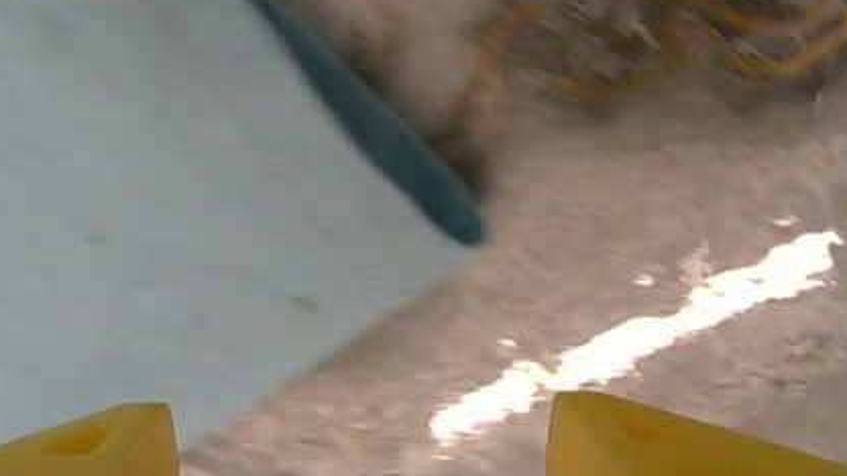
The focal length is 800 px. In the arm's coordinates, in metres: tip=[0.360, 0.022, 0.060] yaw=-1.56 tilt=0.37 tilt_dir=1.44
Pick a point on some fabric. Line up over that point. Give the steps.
Fabric: pixel (31, 180)
Going straight down, the gripper lands at: (453, 252)
Error right in the picture ≈ -0.085 m
Error up in the picture ≈ 0.002 m
Picture right, in the arm's axes = (cos(yaw), sin(yaw)) = (cos(-1.56), sin(-1.56)) = (0.011, -1.000)
Picture up, in the arm's axes = (-sin(yaw), cos(yaw)) = (1.000, 0.011)
Move = error right · picture right + error up · picture up = -0.085 · (0.011, -1.000) + 0.002 · (1.000, 0.011) = (0.001, 0.085) m
New position = tip + move = (0.360, 0.022) + (0.001, 0.085) = (0.361, 0.107) m
Length of the move = √(0.001² + 0.085²) = 0.085 m
Lined up before moving (within 0.02 m)? 0.085 ≥ 0.02, so no
